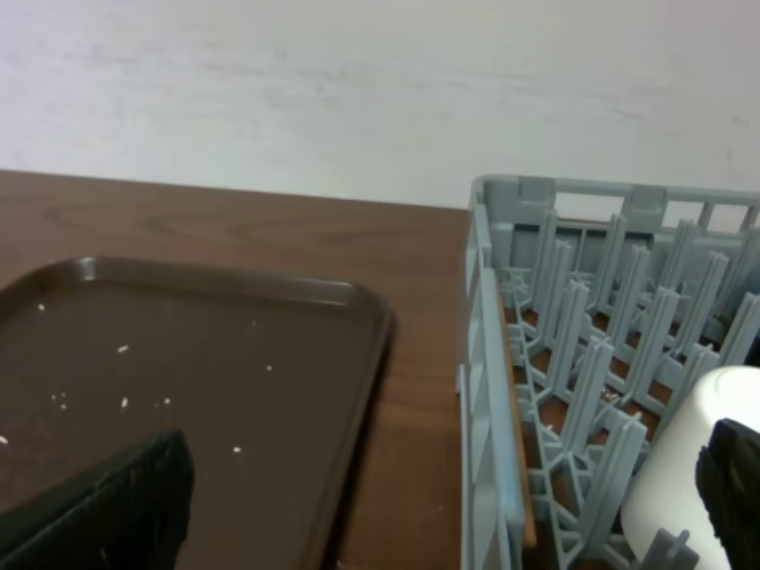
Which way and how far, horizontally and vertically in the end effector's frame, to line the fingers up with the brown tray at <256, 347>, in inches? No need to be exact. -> left: 5 in; down: 5 in
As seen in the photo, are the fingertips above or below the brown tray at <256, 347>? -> below
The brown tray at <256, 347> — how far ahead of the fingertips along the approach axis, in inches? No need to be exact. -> 10 in
